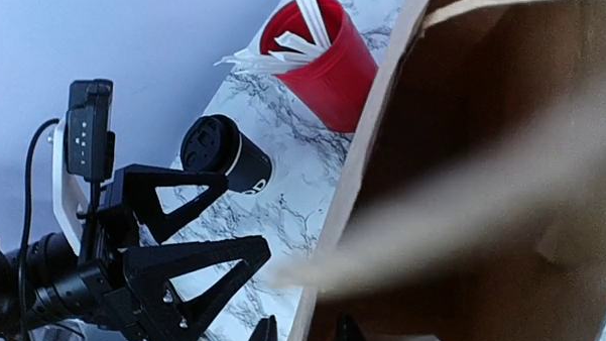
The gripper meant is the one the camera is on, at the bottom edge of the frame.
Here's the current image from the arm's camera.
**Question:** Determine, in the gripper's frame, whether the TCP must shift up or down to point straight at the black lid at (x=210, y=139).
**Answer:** down

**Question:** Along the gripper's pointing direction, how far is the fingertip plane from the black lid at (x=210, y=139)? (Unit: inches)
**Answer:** approximately 12.1 inches

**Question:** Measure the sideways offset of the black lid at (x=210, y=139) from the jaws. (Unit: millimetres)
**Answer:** left 107 millimetres

